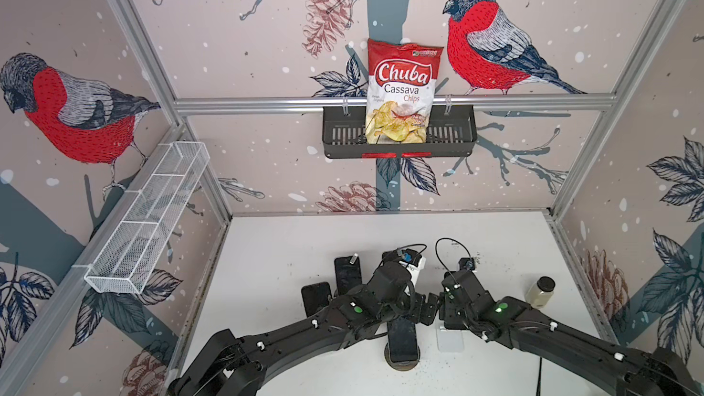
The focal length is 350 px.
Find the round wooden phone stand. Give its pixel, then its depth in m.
(403, 366), 0.876 m
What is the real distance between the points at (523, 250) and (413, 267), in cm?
57.7
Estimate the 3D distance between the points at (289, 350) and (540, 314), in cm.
41.3
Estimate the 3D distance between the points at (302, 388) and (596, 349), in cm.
64.5
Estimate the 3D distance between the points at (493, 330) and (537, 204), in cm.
81.3
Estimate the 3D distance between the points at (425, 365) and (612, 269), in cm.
60.5
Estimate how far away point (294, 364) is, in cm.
51.4
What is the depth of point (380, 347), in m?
0.914
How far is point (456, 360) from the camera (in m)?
0.895
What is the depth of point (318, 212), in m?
1.277
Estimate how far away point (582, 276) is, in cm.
111.9
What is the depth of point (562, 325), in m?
0.547
